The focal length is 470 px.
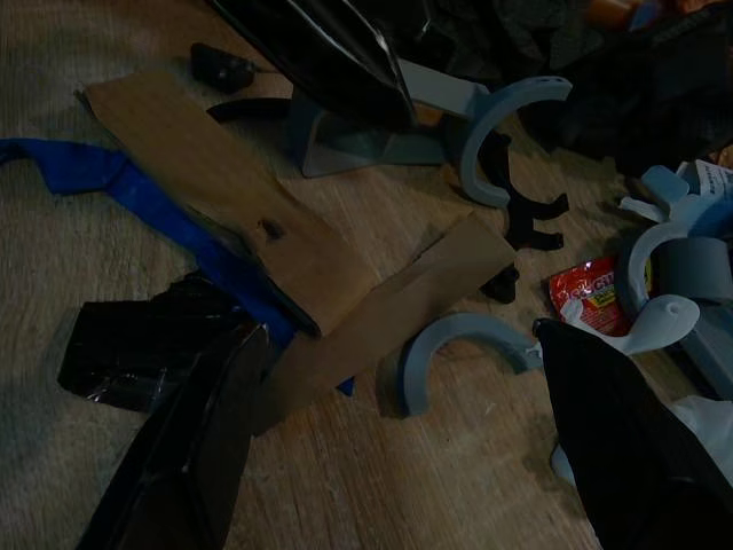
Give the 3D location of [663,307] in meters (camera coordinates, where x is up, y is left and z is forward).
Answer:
(-0.019, -0.128, 0.199)

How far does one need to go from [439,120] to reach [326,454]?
0.547 feet

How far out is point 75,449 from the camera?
0.142 metres

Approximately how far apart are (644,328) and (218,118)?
0.211 meters

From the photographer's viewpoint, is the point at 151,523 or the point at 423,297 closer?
the point at 151,523

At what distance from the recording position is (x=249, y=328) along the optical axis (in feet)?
0.331

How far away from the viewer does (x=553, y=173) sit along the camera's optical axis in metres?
0.258

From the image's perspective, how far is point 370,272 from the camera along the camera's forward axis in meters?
0.180

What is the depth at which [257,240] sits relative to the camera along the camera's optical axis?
0.172 meters

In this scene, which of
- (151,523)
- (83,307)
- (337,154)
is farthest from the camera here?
(337,154)

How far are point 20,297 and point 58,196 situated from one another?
0.044 meters

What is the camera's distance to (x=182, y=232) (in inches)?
7.14

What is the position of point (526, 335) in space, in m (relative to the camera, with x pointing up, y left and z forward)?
(-0.030, -0.069, 0.200)

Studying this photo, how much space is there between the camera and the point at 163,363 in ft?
0.510

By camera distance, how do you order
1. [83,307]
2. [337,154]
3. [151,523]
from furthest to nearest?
[337,154] → [83,307] → [151,523]

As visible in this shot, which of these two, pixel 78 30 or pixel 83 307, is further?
pixel 78 30

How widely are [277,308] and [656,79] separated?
209 millimetres

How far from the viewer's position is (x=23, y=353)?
0.153 meters

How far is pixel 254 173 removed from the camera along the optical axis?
0.624ft

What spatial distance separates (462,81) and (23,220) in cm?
18.8

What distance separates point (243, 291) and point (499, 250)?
0.110 metres

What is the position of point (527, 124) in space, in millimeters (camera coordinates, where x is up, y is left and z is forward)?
(82, -94, 272)
